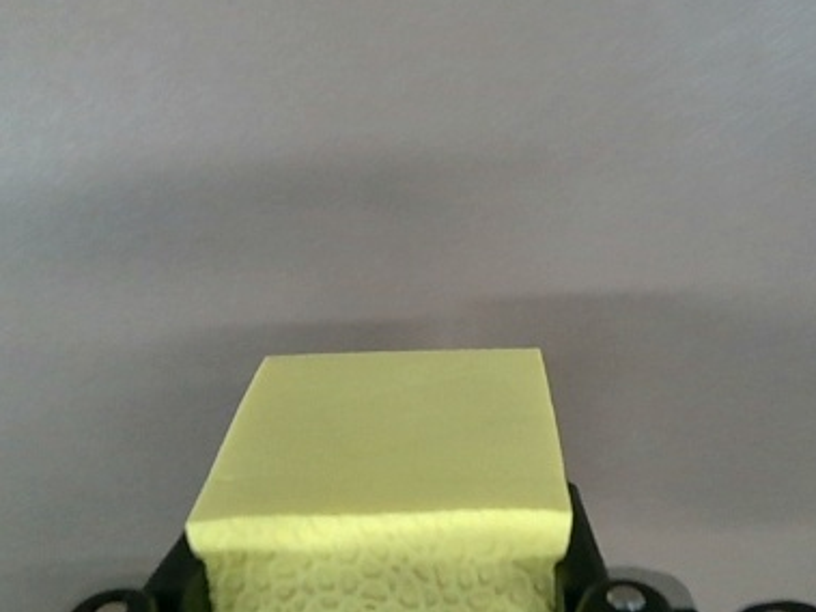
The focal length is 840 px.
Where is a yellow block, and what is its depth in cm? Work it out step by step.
Pixel: (380, 526)
Edge pixels: (190, 540), (567, 540)
Span in the image = 567 − 190 = 377 px
Real span ≈ 5.9 cm
Distance = focal length × real span ÷ span in the image = 840 × 5.9 ÷ 377 = 13.1 cm
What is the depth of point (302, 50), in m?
0.247
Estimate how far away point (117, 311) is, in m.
0.262
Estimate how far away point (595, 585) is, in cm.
12.0
